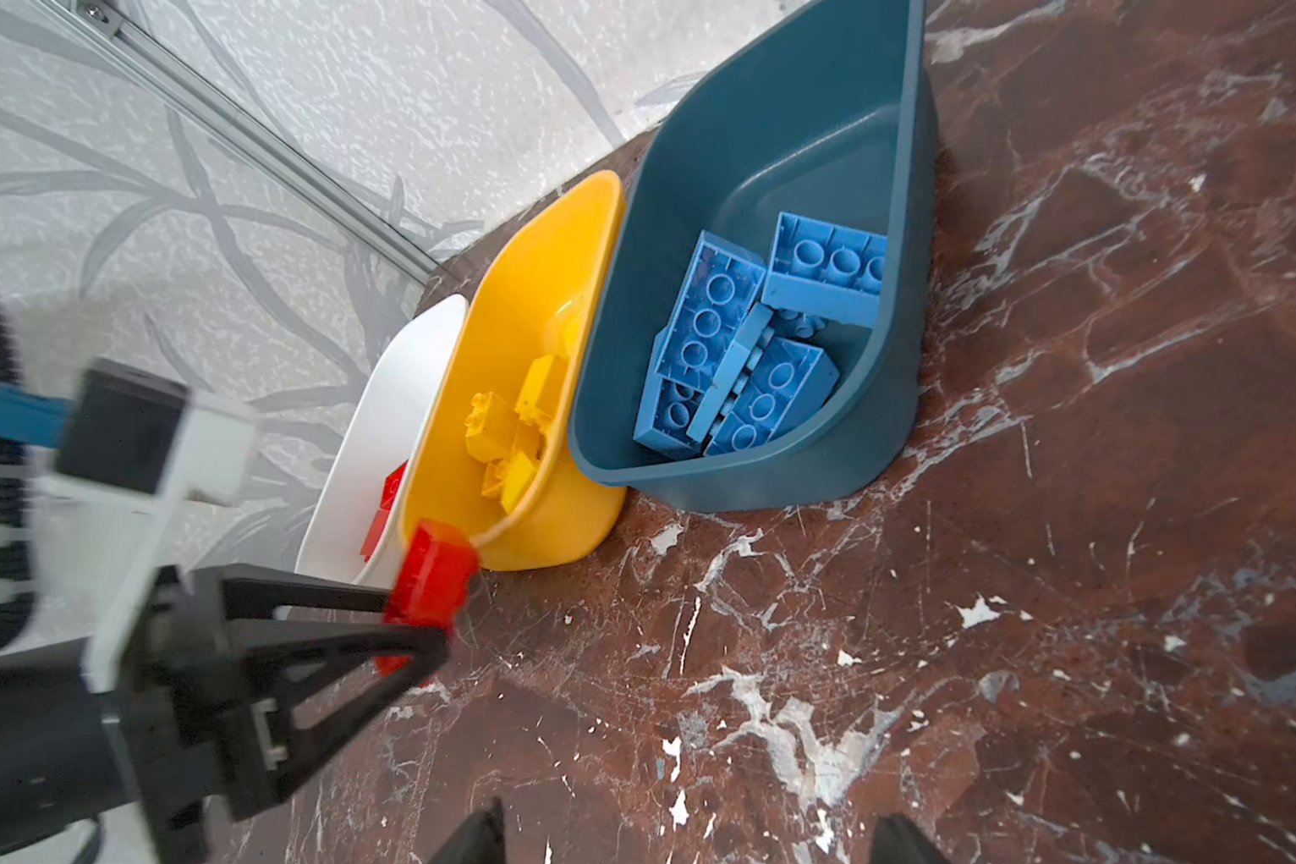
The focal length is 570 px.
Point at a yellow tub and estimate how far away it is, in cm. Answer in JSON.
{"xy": [550, 266], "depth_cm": 43.3}
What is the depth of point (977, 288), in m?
0.246
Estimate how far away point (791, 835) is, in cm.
21.2
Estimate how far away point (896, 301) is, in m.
0.189
